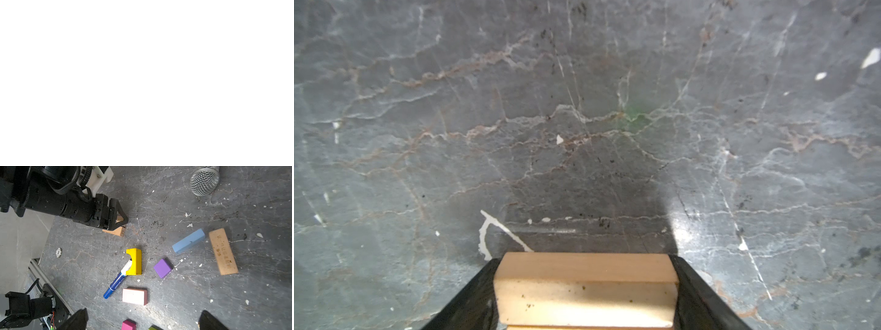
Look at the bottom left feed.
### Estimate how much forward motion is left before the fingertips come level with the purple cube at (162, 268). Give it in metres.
0.140m.

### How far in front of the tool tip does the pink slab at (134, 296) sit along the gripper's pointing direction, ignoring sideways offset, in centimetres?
13.0cm.

